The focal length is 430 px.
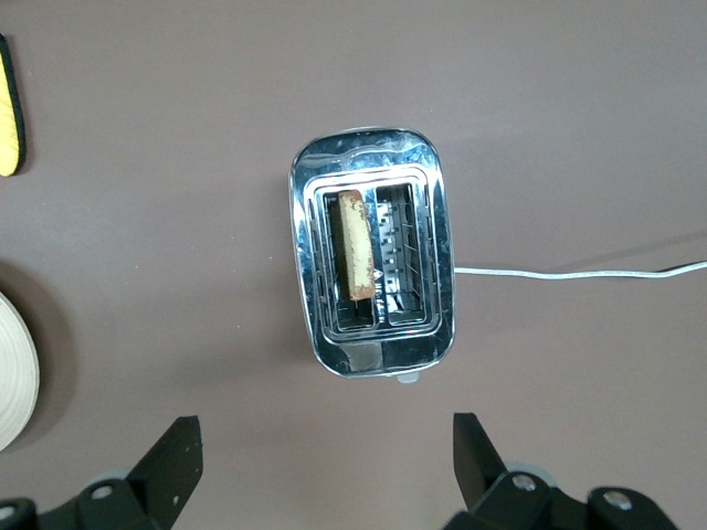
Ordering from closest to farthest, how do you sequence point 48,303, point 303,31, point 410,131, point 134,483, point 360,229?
point 134,483 → point 360,229 → point 410,131 → point 303,31 → point 48,303

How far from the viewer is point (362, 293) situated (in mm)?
396

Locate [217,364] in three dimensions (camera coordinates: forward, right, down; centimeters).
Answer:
(62.1, -20.3, 14.3)

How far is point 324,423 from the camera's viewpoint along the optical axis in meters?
0.64

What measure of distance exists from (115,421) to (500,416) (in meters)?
0.57

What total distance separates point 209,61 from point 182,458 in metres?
0.57

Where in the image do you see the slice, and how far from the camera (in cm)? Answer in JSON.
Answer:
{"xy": [354, 245], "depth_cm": 38.6}

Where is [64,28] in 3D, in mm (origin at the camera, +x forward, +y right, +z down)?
(559, -385, -315)

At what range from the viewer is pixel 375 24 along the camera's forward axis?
1.846 feet

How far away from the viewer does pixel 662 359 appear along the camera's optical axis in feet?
2.05

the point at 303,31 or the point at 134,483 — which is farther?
the point at 303,31

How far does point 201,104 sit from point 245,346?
0.34m

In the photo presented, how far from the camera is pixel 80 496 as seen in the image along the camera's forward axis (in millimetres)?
102

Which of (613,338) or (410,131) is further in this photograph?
(613,338)

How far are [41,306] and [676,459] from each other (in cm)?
97.1

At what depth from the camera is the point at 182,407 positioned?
2.066 ft

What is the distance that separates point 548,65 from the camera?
572 millimetres

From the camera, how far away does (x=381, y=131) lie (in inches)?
16.22
